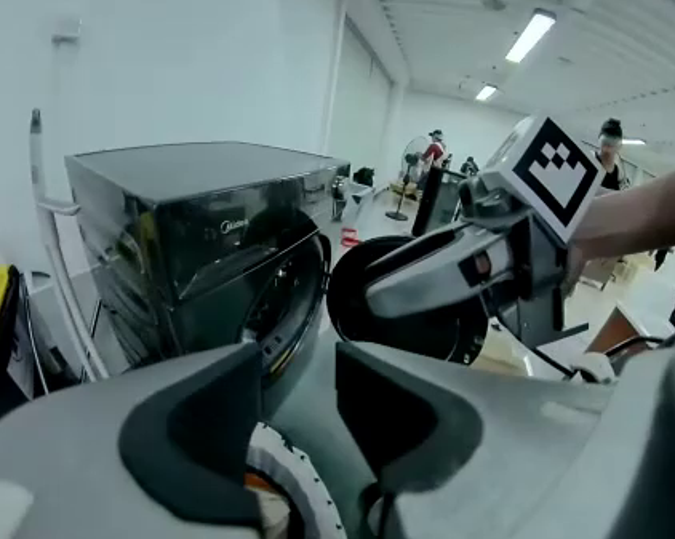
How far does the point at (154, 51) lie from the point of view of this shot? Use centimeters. Roughly 49.2 centimeters.
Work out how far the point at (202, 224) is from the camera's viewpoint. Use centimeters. Roughly 24.8 centimeters.
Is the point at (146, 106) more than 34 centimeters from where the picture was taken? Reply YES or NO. YES.
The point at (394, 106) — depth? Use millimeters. Roughly 4544 millimeters.
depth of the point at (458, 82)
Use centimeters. Roughly 388.1 centimeters.
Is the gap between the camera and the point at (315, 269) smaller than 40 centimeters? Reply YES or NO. NO.
